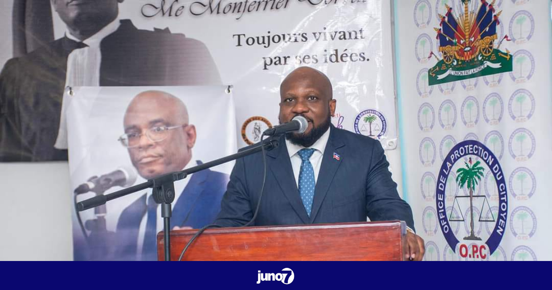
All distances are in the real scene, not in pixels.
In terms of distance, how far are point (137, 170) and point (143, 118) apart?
0.33m

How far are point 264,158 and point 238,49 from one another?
2.13 meters

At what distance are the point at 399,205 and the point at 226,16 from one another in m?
2.09

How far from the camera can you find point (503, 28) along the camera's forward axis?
337 centimetres

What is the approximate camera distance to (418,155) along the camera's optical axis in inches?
156

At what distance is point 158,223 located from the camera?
3814 millimetres

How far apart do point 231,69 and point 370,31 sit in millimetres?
986

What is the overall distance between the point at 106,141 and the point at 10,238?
1278mm

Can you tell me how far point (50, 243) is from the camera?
4383mm

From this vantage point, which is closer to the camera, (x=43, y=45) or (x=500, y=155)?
(x=500, y=155)

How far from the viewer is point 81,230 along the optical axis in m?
3.78

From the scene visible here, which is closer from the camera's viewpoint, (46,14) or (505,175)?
(505,175)

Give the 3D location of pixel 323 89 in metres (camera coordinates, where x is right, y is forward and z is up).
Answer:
(0.26, 3.36, 0.31)

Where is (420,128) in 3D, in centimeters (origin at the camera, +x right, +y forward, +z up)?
(95, 395, 11)

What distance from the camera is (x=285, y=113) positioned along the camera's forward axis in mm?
3254

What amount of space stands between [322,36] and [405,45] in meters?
0.56

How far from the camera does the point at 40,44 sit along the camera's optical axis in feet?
14.0

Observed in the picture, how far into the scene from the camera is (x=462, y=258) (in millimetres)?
3645

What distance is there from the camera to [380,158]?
3.06 m

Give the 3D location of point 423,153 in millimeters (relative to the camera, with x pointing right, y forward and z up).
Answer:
(964, 3928, -59)

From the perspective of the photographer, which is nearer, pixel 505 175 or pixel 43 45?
pixel 505 175
